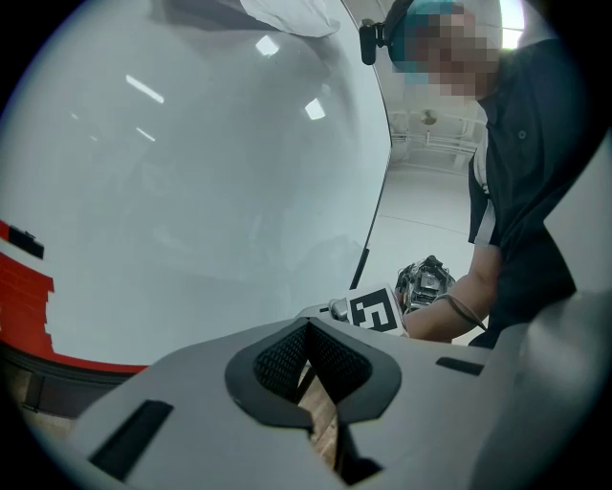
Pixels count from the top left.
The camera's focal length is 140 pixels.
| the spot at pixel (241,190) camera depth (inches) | 5.0 |
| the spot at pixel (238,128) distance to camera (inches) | 4.1 |
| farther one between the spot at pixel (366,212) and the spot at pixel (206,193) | spot at pixel (366,212) |
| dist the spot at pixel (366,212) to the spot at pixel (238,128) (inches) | 16.7 |
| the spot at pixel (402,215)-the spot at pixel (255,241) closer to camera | spot at pixel (255,241) |
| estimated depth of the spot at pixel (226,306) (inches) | 5.7 |
